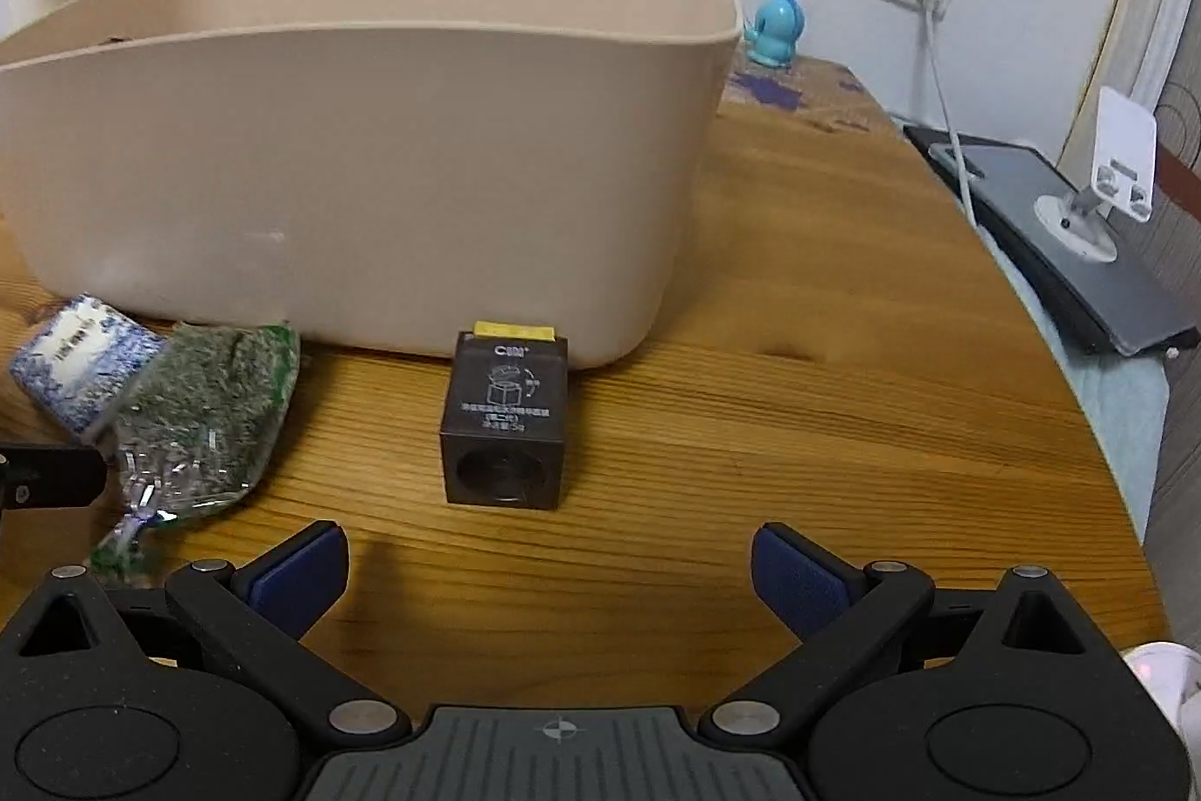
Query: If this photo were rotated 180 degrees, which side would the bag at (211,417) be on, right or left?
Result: right
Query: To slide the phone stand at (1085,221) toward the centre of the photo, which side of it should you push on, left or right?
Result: right
